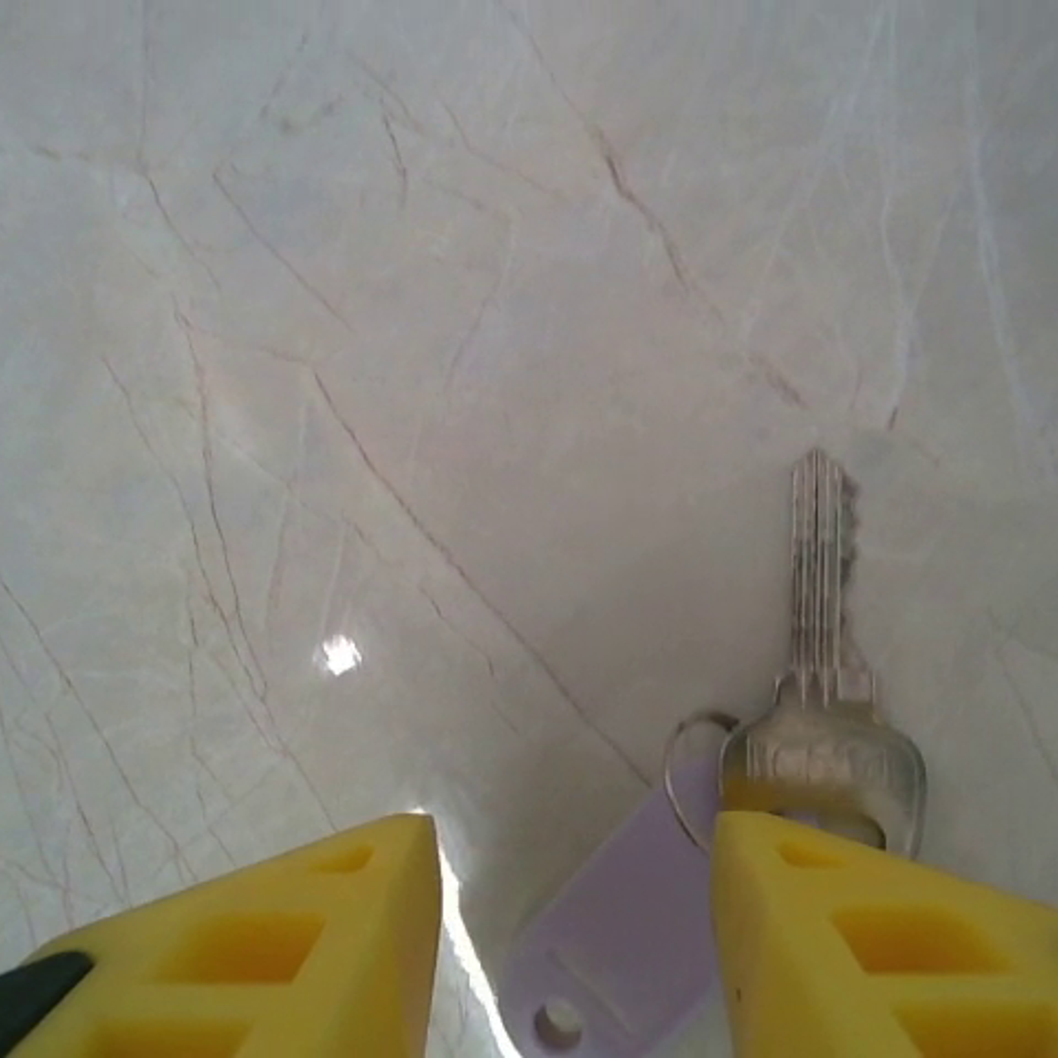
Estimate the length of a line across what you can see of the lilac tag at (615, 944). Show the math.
Actual size ≈ 2.1 cm
Edges: (562, 891), (688, 1018)
Size in the image = √((688 − 562)² + (1018 − 891)²) = 179 px
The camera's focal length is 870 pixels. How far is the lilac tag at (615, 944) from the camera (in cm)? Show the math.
Distance = focal length × actual size ÷ size in the image = 870 × 2.1 ÷ 179 = 10.2 cm
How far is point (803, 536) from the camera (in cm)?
11.0
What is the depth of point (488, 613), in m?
0.12
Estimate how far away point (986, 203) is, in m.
0.11
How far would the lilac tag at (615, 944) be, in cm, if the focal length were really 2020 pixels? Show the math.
Distance = focal length × actual size ÷ size in the image = 2020 × 2.1 ÷ 179 = 23.7 cm
